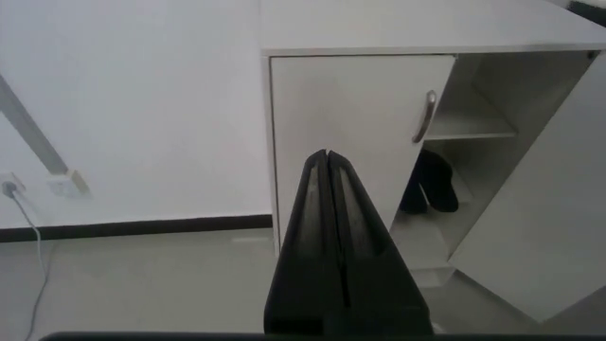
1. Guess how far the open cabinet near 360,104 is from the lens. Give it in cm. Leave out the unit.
42.9
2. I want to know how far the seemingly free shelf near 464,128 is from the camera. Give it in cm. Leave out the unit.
62.1
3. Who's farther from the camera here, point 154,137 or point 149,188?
point 149,188
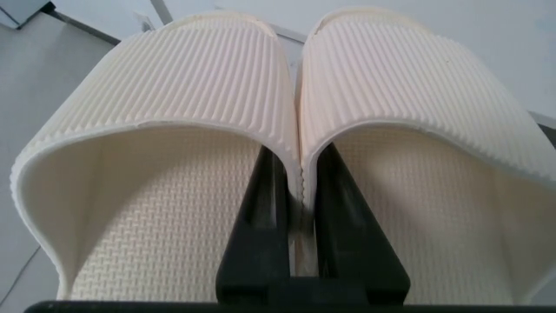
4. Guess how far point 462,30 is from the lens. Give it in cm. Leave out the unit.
31.9
